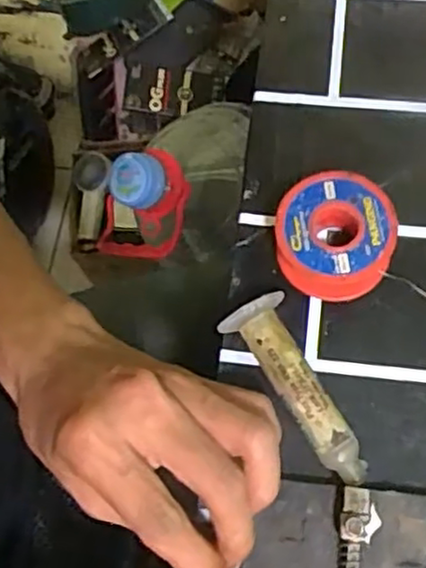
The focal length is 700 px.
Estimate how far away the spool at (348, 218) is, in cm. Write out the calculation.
Edge pixels: (336, 170), (336, 302)
Real size ≈ 6.1 cm
Apparent size = 302 - 170 = 132 px
Distance from the camera = focal length × real size / apparent size = 700 × 6.1 / 132 = 32.3 cm
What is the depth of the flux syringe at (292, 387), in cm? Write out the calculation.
Edge pixels: (257, 297), (351, 485)
Real size ≈ 9.1 cm
Apparent size = √((351 - 257)² + (485 - 297)²) = 210 px
Distance from the camera = focal length × real size / apparent size = 700 × 9.1 / 210 = 30.3 cm
